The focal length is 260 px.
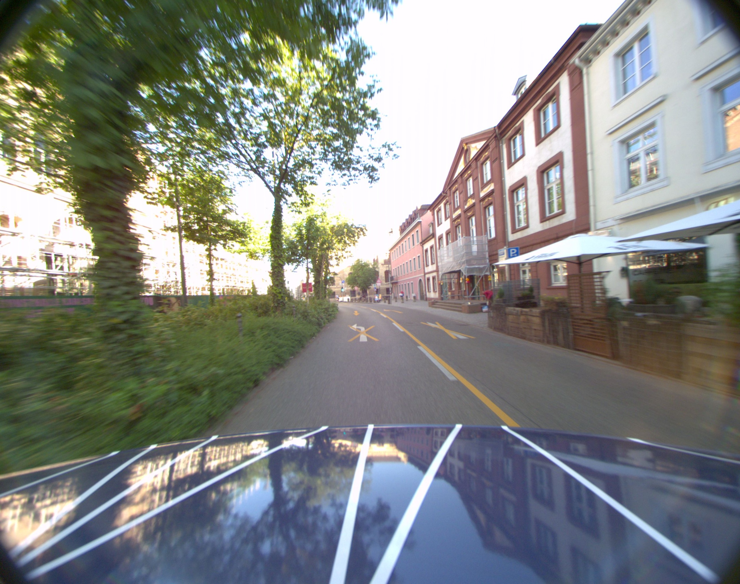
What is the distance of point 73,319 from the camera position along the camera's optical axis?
5588 millimetres

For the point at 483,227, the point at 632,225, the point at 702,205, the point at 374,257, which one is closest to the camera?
the point at 702,205

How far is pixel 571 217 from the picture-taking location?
440 inches

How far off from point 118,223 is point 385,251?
6866 cm

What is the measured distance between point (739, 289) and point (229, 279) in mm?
50179

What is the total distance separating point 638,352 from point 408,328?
8101mm

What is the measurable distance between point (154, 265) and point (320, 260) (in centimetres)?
2005

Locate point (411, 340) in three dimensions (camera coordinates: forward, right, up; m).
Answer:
(9.17, 1.43, -1.62)

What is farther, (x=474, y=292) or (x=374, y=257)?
(x=374, y=257)

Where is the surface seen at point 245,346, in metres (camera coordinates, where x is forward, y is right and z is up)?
(5.76, -2.78, -1.14)

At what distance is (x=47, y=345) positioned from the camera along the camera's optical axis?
4.82 metres

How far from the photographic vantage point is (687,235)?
13.5ft

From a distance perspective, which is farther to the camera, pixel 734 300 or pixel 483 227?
pixel 483 227

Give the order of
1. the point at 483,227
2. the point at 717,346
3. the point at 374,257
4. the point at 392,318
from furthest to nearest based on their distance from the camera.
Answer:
the point at 374,257
the point at 483,227
the point at 392,318
the point at 717,346

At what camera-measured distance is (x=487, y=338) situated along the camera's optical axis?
30.4 feet

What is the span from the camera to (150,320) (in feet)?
38.3

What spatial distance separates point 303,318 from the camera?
420 inches

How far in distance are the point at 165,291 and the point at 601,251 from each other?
3301cm

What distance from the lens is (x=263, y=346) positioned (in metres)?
5.94

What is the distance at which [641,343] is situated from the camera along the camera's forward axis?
4.69 metres

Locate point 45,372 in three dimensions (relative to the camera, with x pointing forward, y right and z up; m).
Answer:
(3.83, -4.80, -1.15)

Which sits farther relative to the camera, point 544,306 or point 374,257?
point 374,257

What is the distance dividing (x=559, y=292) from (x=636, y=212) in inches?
171
